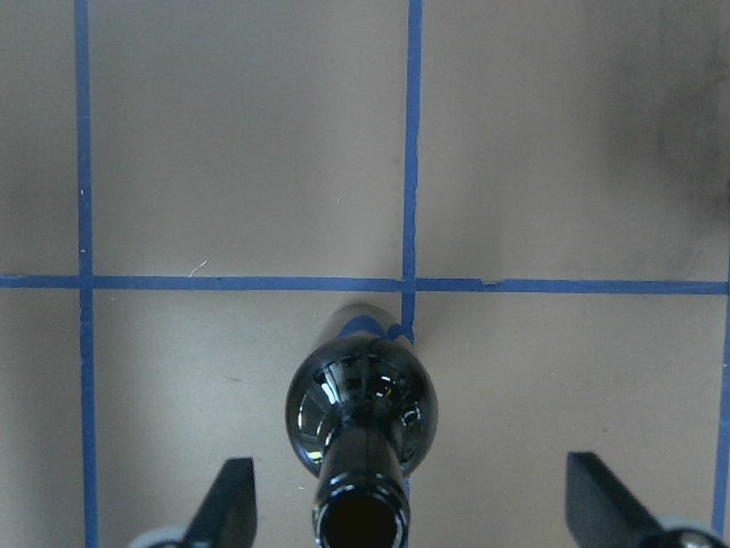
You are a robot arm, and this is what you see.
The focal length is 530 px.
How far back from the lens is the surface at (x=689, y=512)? It's 406 mm away.
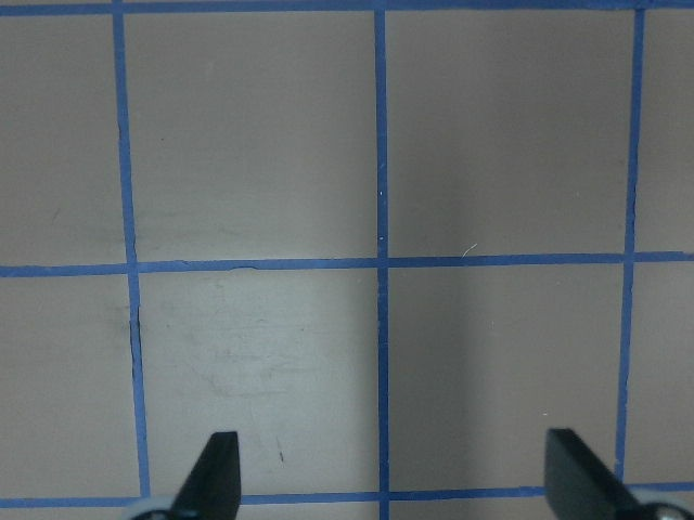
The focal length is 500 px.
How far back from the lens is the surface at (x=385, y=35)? It's 466 mm away.
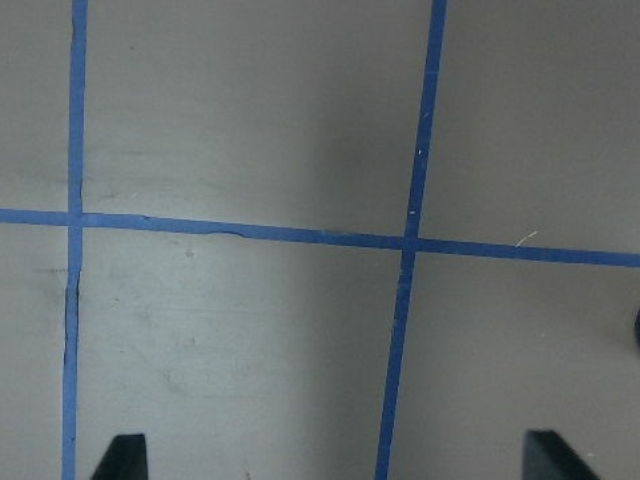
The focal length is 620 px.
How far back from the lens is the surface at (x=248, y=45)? It's 414 mm away.
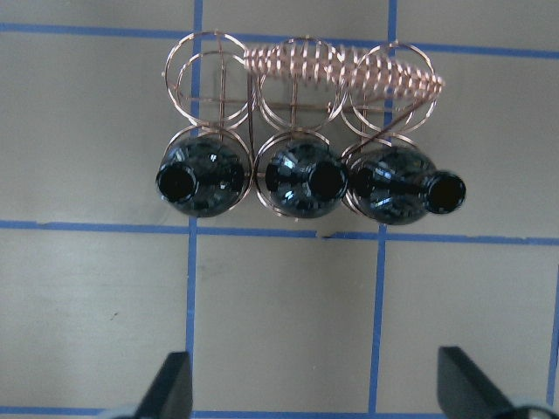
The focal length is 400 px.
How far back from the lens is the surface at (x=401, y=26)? It's 494 mm away.
